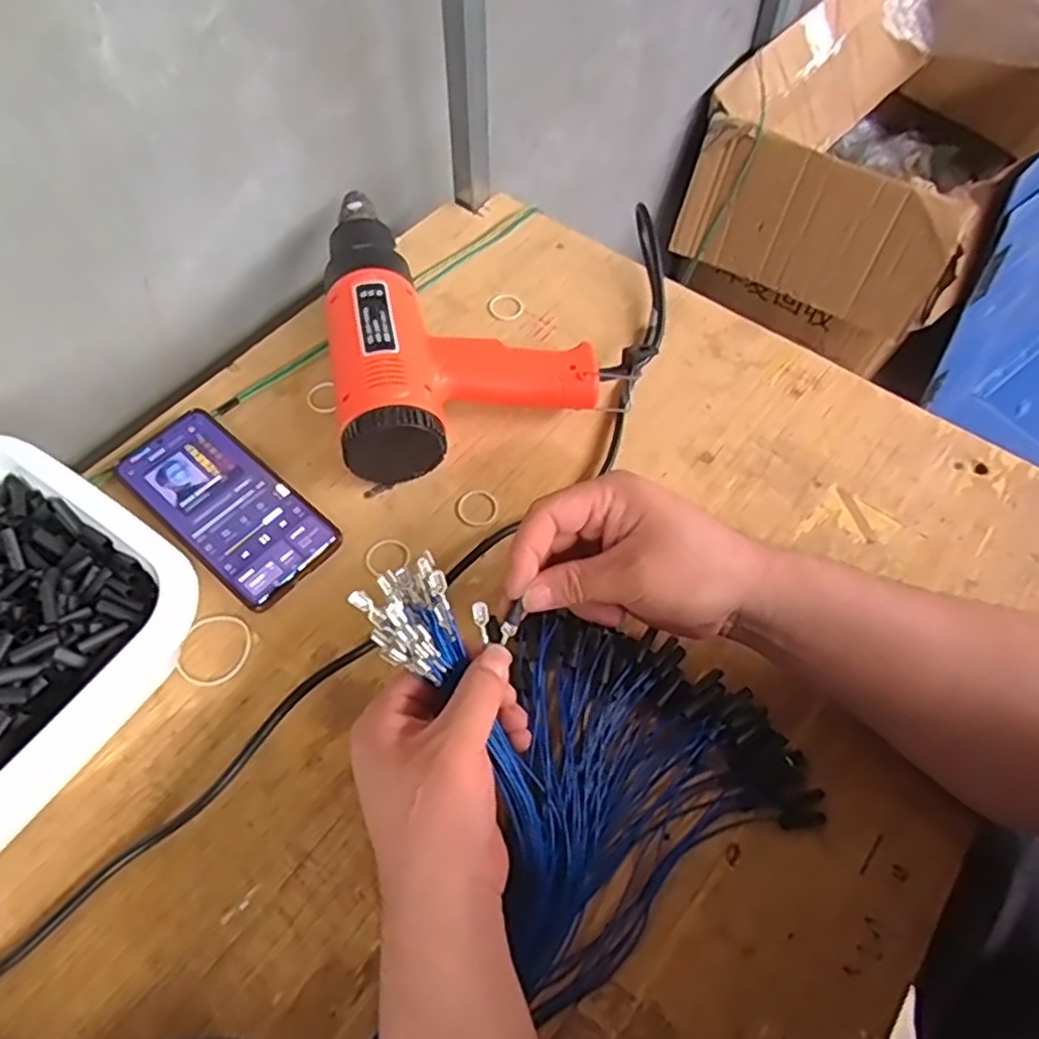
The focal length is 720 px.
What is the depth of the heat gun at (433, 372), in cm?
55.7
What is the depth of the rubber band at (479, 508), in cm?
50.6
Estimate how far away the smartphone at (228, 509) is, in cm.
49.9
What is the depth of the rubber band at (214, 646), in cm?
45.0
